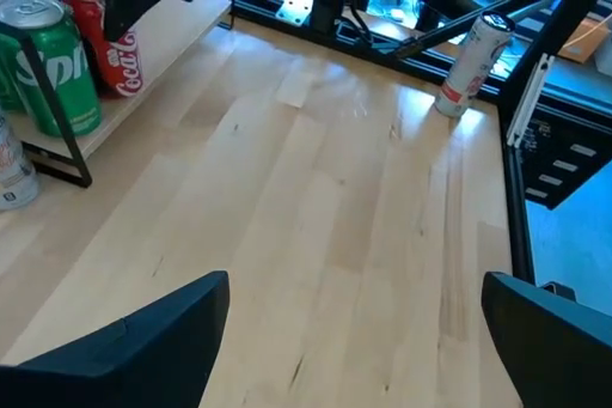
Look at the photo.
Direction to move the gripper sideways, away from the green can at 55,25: right.
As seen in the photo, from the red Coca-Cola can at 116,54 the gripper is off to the right.
